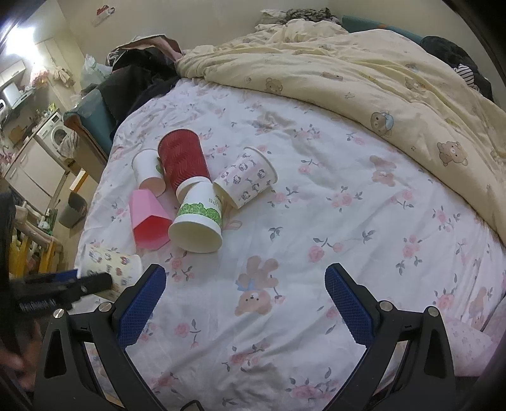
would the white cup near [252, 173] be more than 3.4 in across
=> no
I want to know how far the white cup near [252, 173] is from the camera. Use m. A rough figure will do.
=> 0.26
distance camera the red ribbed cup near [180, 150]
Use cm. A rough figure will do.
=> 30
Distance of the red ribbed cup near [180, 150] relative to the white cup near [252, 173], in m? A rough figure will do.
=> 0.14
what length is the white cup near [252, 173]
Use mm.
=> 79
